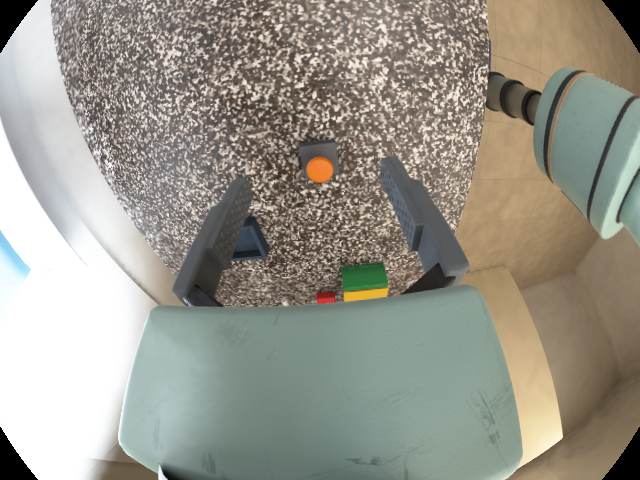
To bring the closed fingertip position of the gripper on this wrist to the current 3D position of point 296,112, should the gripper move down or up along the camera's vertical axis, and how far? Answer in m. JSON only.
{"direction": "up", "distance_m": 0.139}

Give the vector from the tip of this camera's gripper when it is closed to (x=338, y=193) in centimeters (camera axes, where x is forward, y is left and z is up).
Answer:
(24.2, -3.5, 4.0)

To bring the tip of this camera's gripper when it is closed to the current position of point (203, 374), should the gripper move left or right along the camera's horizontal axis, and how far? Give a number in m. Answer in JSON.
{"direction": "left", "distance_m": 0.019}

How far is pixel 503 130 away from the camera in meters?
1.02

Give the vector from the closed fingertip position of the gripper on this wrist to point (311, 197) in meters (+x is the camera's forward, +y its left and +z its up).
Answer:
(0.248, 0.011, 0.035)

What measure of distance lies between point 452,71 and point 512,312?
99.41 inches

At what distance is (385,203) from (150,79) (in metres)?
0.45

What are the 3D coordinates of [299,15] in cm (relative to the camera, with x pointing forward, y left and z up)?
(17.4, 2.5, 27.7)

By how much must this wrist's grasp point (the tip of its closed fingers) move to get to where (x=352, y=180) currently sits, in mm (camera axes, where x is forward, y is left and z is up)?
(224, -57, 59)

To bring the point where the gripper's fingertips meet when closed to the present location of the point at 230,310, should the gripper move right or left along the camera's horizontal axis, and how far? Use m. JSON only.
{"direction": "left", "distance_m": 0.016}

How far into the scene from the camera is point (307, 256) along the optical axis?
19.10 inches

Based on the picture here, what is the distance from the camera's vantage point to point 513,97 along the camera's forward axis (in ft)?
1.32

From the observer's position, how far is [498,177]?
1276 mm

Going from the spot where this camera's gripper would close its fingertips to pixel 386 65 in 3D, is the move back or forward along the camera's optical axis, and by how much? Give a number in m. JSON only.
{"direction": "forward", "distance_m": 0.092}

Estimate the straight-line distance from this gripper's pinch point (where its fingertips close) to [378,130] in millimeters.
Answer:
221

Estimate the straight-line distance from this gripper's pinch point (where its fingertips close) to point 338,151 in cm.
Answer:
21.3

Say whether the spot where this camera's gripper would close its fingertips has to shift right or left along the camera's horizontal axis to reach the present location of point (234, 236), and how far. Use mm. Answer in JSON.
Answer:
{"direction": "left", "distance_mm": 39}

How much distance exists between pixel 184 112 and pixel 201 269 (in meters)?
0.31

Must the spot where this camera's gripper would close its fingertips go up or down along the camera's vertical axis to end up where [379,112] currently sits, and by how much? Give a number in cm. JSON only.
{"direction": "up", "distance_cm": 14.1}

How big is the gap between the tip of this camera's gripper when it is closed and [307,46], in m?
0.22
